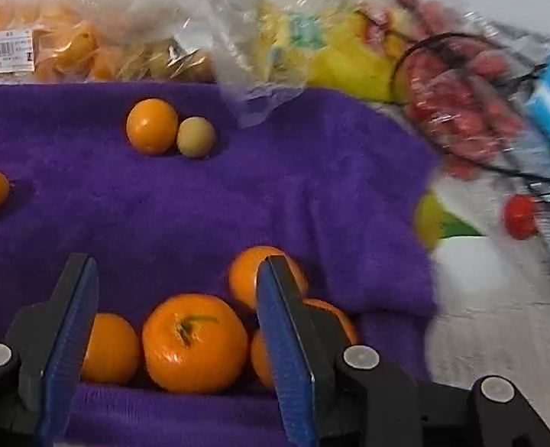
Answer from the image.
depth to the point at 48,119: 0.29 meters.
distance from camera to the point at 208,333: 0.18 meters.
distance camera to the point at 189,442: 0.17 meters.
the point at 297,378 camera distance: 0.08 meters.
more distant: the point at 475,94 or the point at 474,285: The point at 475,94.
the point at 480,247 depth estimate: 0.26 meters.
